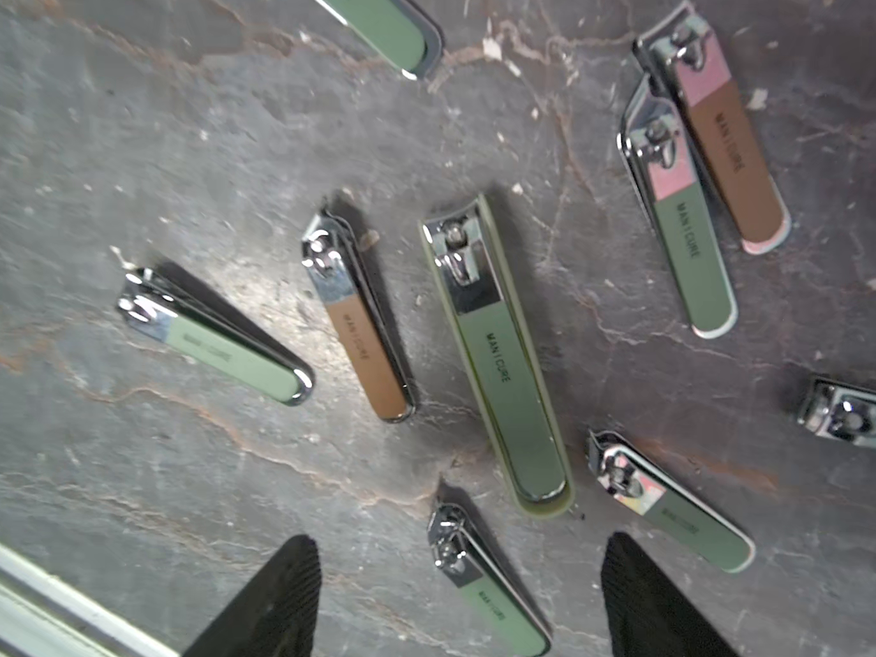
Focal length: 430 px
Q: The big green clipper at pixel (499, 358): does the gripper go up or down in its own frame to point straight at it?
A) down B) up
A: B)
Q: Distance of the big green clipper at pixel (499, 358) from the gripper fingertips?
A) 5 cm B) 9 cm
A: A)
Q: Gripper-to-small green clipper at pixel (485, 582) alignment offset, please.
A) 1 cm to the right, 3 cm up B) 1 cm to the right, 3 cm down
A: B)
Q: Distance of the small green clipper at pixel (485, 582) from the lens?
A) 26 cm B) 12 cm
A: B)
